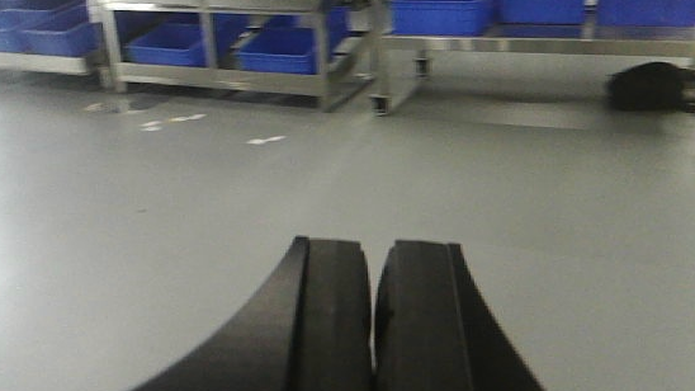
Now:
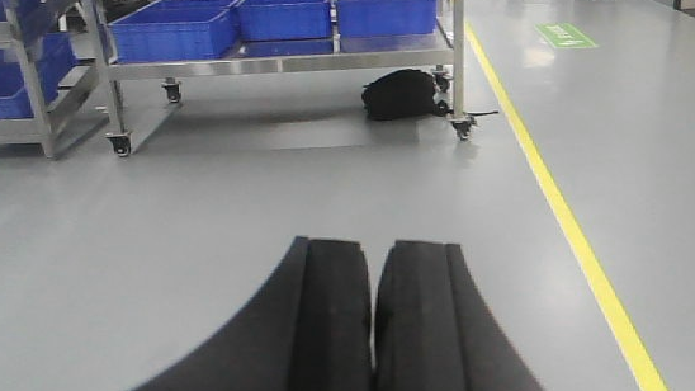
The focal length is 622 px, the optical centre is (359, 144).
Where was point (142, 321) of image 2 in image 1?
[176, 277]
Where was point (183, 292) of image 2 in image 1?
[211, 253]
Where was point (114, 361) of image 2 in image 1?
[153, 308]
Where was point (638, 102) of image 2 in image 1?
hidden
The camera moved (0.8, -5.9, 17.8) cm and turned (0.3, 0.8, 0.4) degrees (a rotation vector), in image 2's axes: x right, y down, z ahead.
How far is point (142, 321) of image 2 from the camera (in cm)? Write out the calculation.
Same point in image 1: (176, 277)
Lens distortion: small
With the camera's turn undone = (176, 277) rotated by (-0.3, -0.8, -0.4) degrees = (167, 282)
Disparity in y = 282 − 321 = -39 px
Pixels from centre = 282 − 144 = 138 px
Depth = (focal length × move down − pixels from centre × move ahead) ÷ disparity = (622 × (-5.9) − 138 × 17.8) ÷ (-39) = (-3669.8 − 2456.4) ÷ (-39) = -6126.2 ÷ (-39) = 157.1 cm
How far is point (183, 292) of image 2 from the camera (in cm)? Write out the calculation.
Same point in image 1: (211, 253)
Lens distortion: small
With the camera's turn undone = (211, 253) rotated by (-0.3, -0.8, -0.4) degrees = (202, 258)
Disparity in y = 258 − 292 = -34 px
Pixels from centre = 258 − 144 = 114 px
Depth = (focal length × move down − pixels from centre × move ahead) ÷ disparity = (622 × (-5.9) − 114 × 17.8) ÷ (-34) = (-3669.8 − 2029.2) ÷ (-34) = -5699 ÷ (-34) = 167.6 cm
